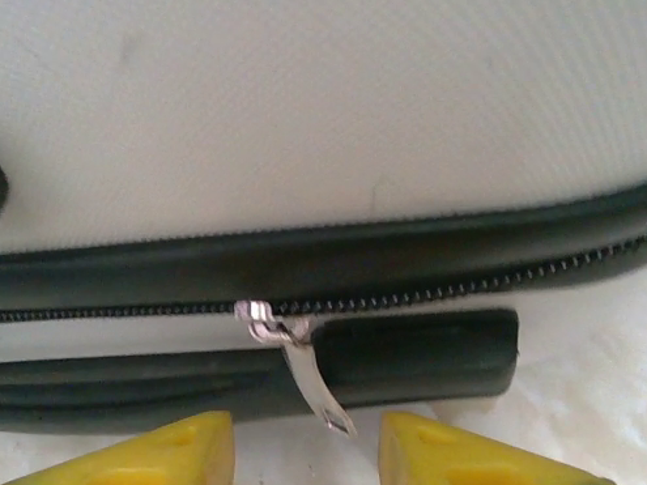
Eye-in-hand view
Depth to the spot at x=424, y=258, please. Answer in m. Approximately 0.078 metres
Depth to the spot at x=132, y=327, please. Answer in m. Approximately 0.110 metres
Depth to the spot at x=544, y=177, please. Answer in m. Approximately 0.071 metres
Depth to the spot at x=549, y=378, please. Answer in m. Approximately 0.173 metres
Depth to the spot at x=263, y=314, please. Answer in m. Approximately 0.085 metres
